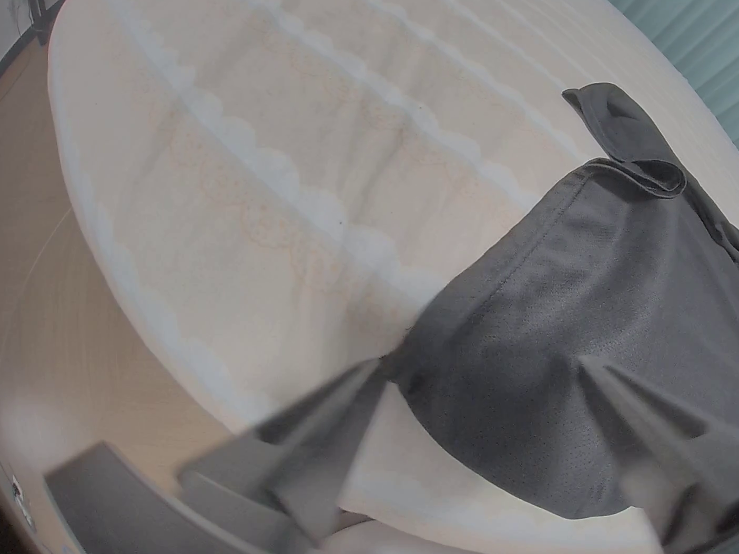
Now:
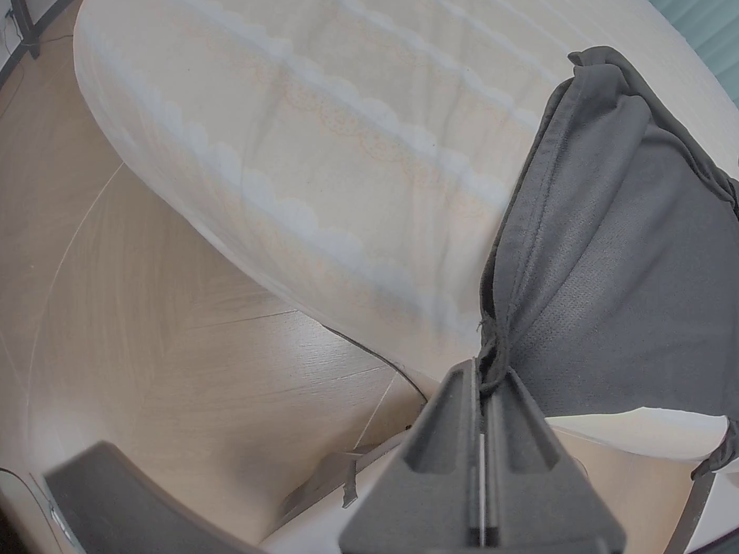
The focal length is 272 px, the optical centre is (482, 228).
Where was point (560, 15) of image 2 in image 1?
[556, 47]
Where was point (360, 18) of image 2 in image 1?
[292, 40]
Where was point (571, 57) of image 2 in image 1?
[566, 96]
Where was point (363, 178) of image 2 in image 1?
[235, 271]
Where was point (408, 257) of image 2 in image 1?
[289, 394]
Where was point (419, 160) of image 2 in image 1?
[317, 246]
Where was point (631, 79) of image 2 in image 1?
[637, 124]
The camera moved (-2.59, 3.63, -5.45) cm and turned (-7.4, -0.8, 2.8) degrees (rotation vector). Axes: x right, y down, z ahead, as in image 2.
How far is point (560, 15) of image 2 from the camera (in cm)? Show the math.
In image 1: (556, 47)
Lens distortion: too large to triangulate
Depth ≈ 29.9 cm
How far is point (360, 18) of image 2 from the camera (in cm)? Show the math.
In image 1: (292, 40)
Lens distortion: too large to triangulate
Depth ≈ 16.1 cm
